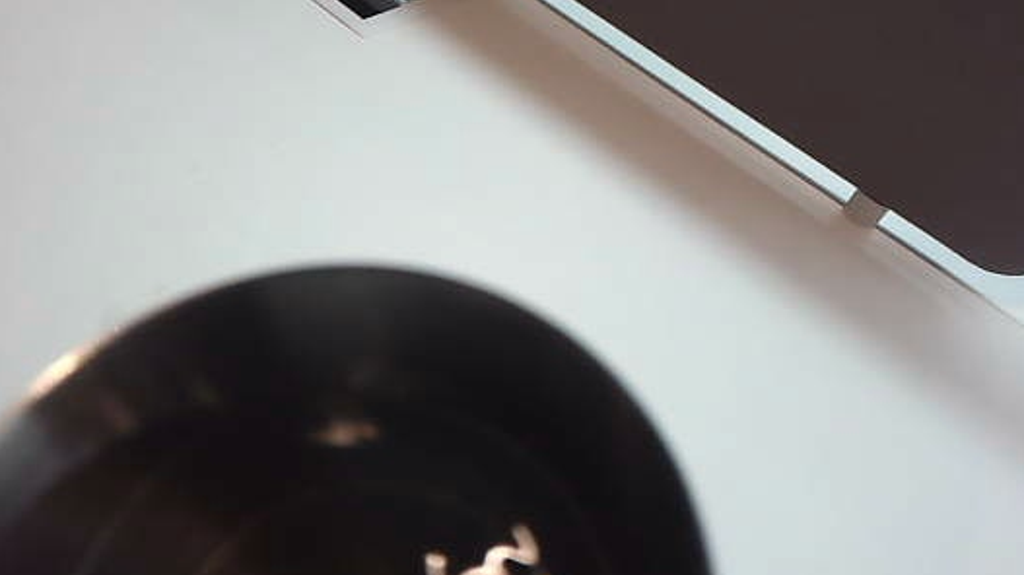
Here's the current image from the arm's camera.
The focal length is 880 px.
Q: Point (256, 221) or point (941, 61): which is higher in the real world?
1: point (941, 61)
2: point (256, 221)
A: 1
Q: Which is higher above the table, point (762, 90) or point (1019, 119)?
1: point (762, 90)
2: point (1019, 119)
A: 2
